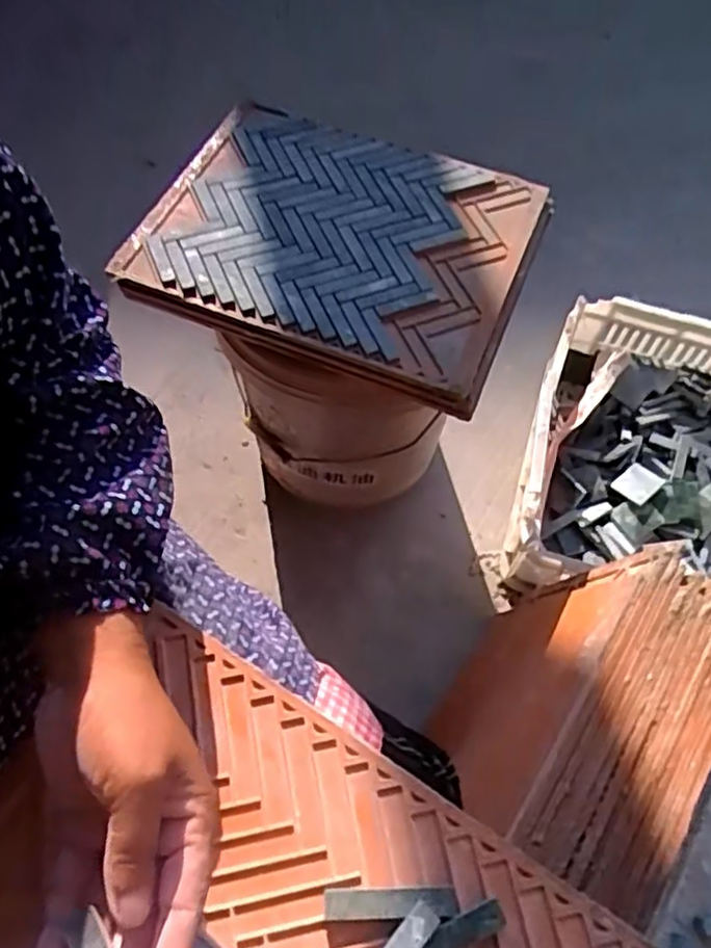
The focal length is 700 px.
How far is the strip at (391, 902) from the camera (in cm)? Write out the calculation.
Edge pixels: (323, 905), (458, 903)
Real size ≈ 6.5 cm
Apparent size = √((458 − 323)² + (905 − 903)²) = 135 px
Depth = focal length × real size ÷ apparent size = 700 × 6.5 ÷ 135 = 33.7 cm
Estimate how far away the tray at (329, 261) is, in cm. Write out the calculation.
Edge pixels: (160, 196), (510, 320)
Real size ≈ 33.5 cm
Apparent size = √((510 − 160)² + (320 − 196)²) = 371 px
Depth = focal length × real size ÷ apparent size = 700 × 33.5 ÷ 371 = 63.2 cm
